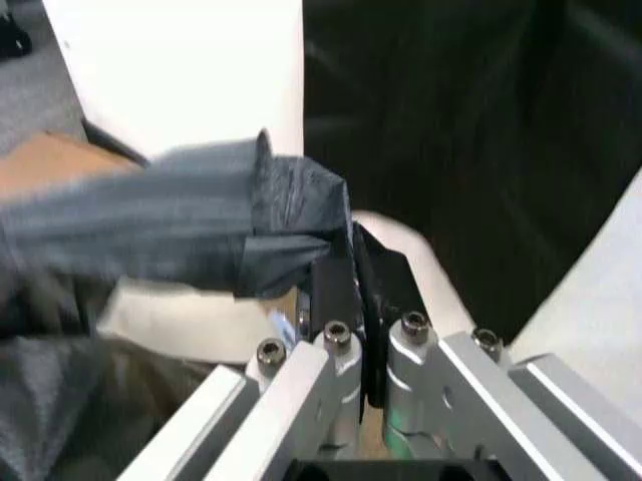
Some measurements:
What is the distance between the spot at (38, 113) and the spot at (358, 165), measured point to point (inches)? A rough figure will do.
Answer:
about 36 inches
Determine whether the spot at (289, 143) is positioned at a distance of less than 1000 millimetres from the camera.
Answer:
yes
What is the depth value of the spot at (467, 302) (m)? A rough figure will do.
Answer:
about 0.37 metres
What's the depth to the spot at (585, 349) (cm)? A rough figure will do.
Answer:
about 39 centimetres
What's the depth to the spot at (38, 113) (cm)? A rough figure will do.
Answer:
about 85 centimetres
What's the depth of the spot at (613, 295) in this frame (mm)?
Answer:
about 342 millimetres
